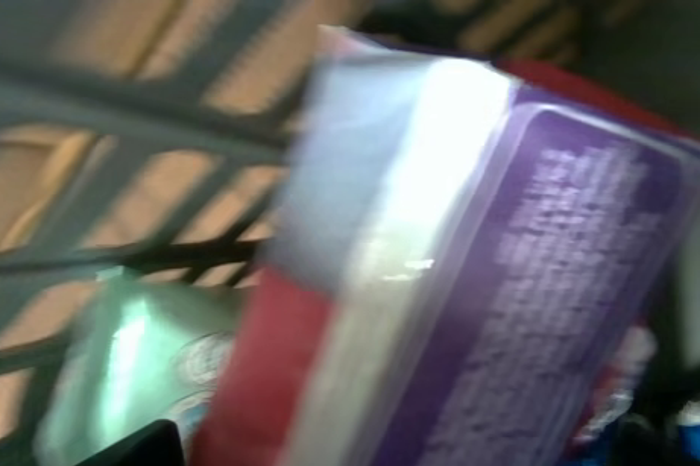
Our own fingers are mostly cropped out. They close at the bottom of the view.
### For alignment with the packet at [486, 205], how should the TCP move sideways and vertically in the tool frame?
[A] 13 millimeters right, 53 millimeters down
[B] 13 millimeters right, 53 millimeters up
[B] 13 millimeters right, 53 millimeters up

